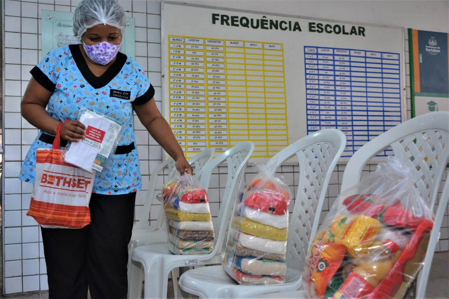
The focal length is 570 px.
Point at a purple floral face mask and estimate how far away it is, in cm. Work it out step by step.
Location: (101, 52)
Edges: (84, 50), (117, 52)
Size in the image = sqrt((117 - 84)^2 + (52 - 50)^2) = 33 px
Actual size: about 15.1 cm
Depth = focal length * actual size / size in the image = 570 * 15.1 / 33 = 260.8 cm
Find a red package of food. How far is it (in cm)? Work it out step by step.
Location: (400, 217)
Edges: (380, 213), (422, 222)
Size in the image = sqrt((422 - 380)^2 + (222 - 213)^2) = 43 px
Actual size: about 13.0 cm
Depth = focal length * actual size / size in the image = 570 * 13.0 / 43 = 172.3 cm
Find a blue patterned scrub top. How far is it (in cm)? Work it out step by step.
Location: (95, 98)
Edges: (70, 46), (126, 192)
Size in the image = sqrt((126 - 70)^2 + (192 - 46)^2) = 156 px
Actual size: about 72.3 cm
Depth = focal length * actual size / size in the image = 570 * 72.3 / 156 = 264.2 cm
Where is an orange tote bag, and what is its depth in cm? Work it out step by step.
Location: (59, 190)
Edges: (58, 126), (66, 227)
Size in the image = sqrt((66 - 58)^2 + (227 - 126)^2) = 101 px
Actual size: about 43.2 cm
Depth = focal length * actual size / size in the image = 570 * 43.2 / 101 = 243.8 cm
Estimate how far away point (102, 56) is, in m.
2.636
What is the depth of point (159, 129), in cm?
298.1
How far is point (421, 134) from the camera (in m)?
2.015
